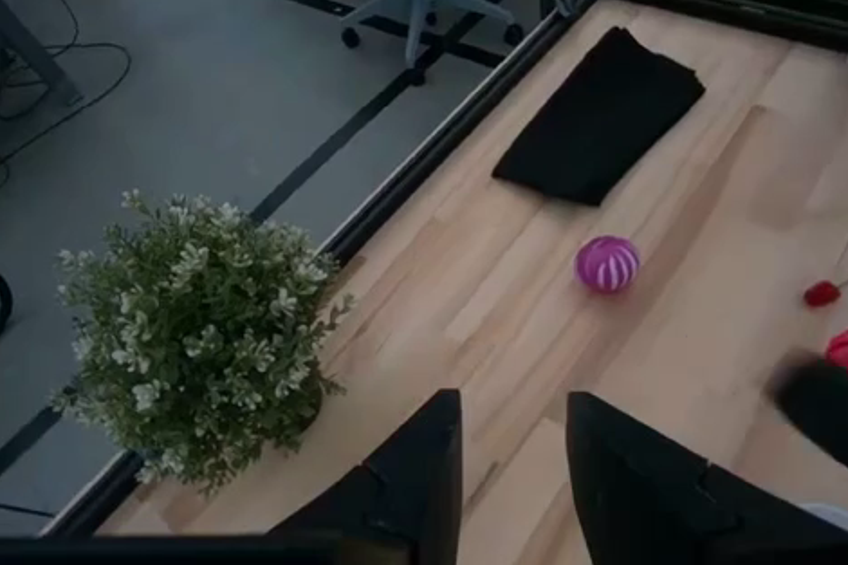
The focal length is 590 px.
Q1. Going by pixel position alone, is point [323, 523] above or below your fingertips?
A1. below

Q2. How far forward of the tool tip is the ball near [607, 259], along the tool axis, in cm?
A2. 38.3

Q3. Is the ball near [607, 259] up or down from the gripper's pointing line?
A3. down

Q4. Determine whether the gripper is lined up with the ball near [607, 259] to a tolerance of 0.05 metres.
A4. no

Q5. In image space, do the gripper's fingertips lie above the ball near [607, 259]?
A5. no

